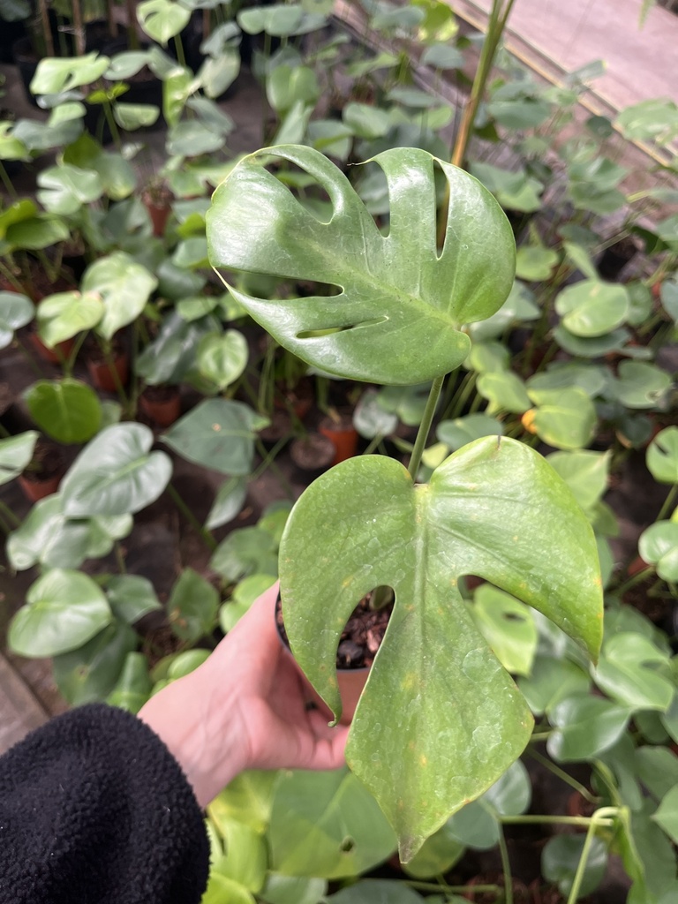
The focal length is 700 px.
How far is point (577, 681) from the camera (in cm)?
69.1
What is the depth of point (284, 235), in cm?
33.7
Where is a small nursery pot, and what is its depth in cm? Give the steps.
Position in the image: (342, 677)
Edge pixels: (275, 624), (357, 705)
Size in the image = √((357 - 275)² + (705 - 624)²) = 115 px
True size ≈ 8.4 cm
Depth = focal length · true size / size in the image = 700 · 8.4 / 115 = 51.1 cm
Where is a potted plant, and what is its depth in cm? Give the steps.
Position in the image: (380, 503)
Edge pixels: (315, 151), (462, 802)
Size in the image = √((462 - 315)² + (802 - 151)²) = 667 px
True size ≈ 32.3 cm
Depth = focal length · true size / size in the image = 700 · 32.3 / 667 = 33.9 cm
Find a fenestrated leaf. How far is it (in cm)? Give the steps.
Position in the image: (432, 613)
Edge pixels: (403, 853), (464, 448)
Size in the image = √((464 - 403)² + (853 - 448)²) = 410 px
True size ≈ 19.6 cm
Depth = focal length · true size / size in the image = 700 · 19.6 / 410 = 33.5 cm
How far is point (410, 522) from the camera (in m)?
0.360
